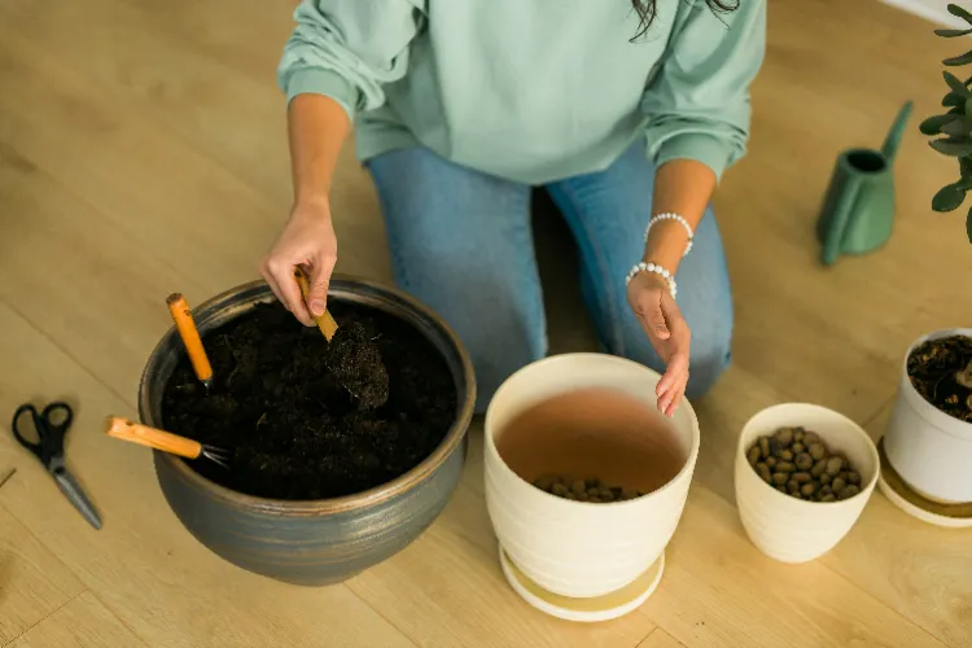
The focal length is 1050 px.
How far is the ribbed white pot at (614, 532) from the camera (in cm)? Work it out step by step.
Opposite edges: (592, 353), (592, 597)
Physical size across the line of sight: about 24.0 cm
Apparent size = 597 - 353 = 244 px
Depth = focal length * physical size / apparent size = 1050 * 24.0 / 244 = 103.3 cm
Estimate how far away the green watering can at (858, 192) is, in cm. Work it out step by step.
Opposite edges: (912, 102), (826, 264)
Physical size across the line of sight: about 26.5 cm
Apparent size = sqrt((912 - 826)^2 + (264 - 102)^2) = 183 px
Depth = focal length * physical size / apparent size = 1050 * 26.5 / 183 = 152.0 cm
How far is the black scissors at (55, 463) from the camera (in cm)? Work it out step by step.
Opposite edges: (60, 400), (94, 528)
Physical size across the line of sight: about 16.0 cm
Apparent size = sqrt((94 - 60)^2 + (528 - 400)^2) = 132 px
Depth = focal length * physical size / apparent size = 1050 * 16.0 / 132 = 127.3 cm
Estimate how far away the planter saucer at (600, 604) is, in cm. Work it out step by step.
Opposite edges: (499, 563), (664, 570)
Physical size across the line of sight: about 17.7 cm
Apparent size = sqrt((664 - 499)^2 + (570 - 563)^2) = 165 px
Depth = focal length * physical size / apparent size = 1050 * 17.7 / 165 = 112.6 cm
